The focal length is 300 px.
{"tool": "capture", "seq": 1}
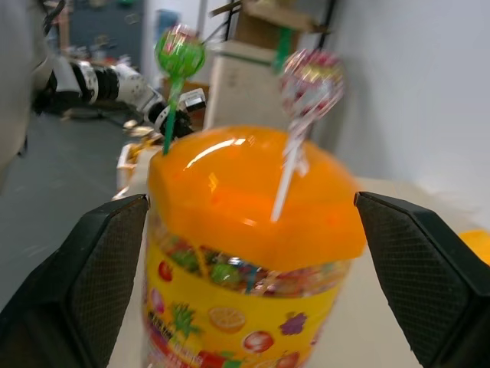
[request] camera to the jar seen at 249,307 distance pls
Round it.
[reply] around 15cm
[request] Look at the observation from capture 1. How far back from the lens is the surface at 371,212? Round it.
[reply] around 9cm
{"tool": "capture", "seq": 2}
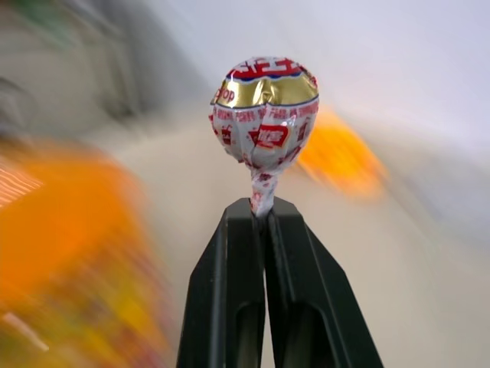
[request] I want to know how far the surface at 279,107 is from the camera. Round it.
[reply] around 7cm
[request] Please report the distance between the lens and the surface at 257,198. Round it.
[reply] around 8cm
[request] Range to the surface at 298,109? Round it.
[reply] around 8cm
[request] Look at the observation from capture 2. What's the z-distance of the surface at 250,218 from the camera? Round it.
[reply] around 8cm
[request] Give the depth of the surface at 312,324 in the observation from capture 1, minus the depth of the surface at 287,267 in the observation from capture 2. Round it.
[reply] 11cm
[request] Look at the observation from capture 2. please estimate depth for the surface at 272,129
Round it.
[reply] around 8cm
